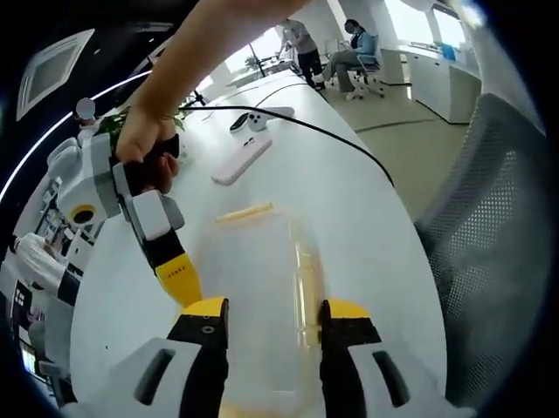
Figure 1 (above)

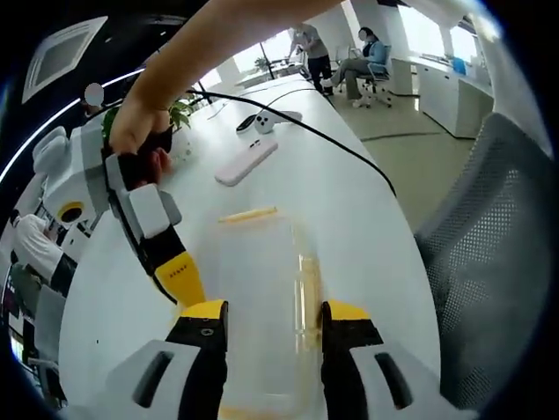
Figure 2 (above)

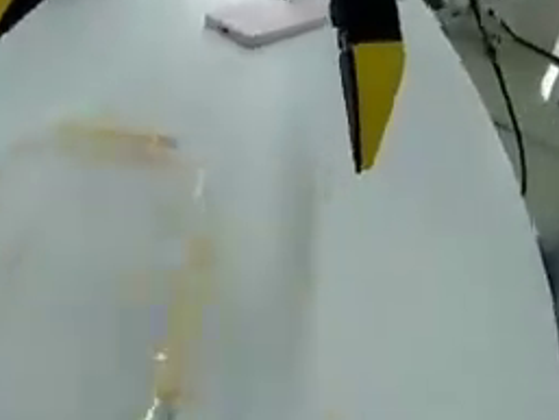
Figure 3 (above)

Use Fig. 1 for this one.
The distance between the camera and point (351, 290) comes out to 161 mm.
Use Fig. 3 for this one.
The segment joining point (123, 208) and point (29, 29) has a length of 293 mm.
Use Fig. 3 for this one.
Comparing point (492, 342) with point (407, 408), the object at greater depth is point (492, 342).
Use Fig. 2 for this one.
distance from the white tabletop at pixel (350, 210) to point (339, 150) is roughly 148 mm
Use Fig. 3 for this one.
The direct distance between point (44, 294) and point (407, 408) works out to 207 mm.
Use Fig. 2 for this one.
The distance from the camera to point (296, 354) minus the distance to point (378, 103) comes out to -2047 mm.
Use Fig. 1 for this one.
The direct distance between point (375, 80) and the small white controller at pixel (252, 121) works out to 3333 mm.
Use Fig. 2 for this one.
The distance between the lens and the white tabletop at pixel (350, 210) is 233 mm.
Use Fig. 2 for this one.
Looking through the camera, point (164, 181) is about 524 mm away.
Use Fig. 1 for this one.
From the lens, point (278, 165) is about 330 mm away.
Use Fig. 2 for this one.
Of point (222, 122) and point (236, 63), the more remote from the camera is point (236, 63).
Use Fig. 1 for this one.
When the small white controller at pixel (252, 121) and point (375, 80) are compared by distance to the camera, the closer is the small white controller at pixel (252, 121).
